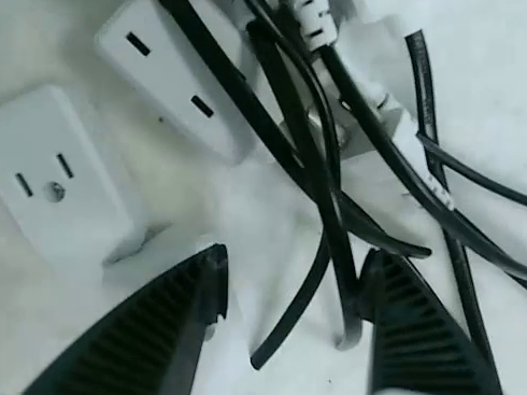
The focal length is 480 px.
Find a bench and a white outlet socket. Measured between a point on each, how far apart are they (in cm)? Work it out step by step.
Bench: pixel (506, 41), depth ≈ 14.5 cm
White outlet socket: pixel (48, 174), depth ≈ 12.7 cm
Gap across the image ≈ 13.5 cm
Depth gap = 14.5 − 12.7 = 1.8 cm
Distance = √(gap across the image² + depth gap²) = √(13.5² + 1.8²) = 13.6 cm
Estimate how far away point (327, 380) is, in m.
0.164
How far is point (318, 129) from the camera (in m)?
0.130
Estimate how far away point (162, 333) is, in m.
0.099
